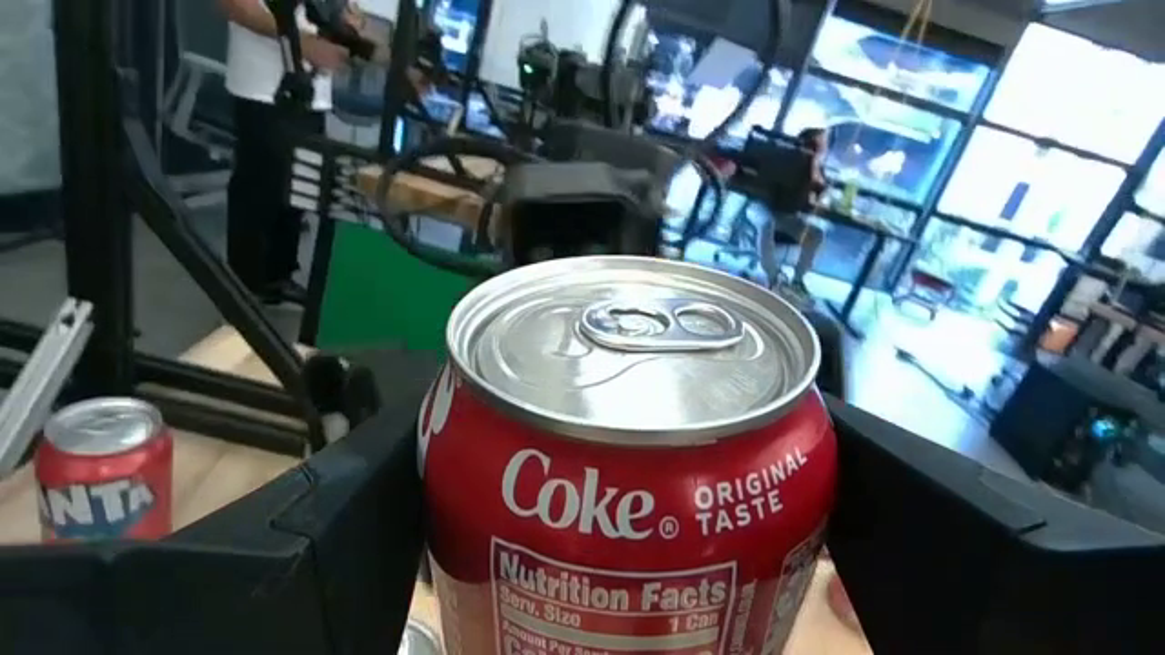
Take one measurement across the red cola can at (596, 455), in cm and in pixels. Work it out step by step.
True size ≈ 5.8 cm
Edges: (419, 455), (834, 455)
Size in pixels = 834 - 419 = 415 px
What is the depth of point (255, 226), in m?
2.19
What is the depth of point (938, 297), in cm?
416.8
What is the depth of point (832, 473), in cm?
8.5
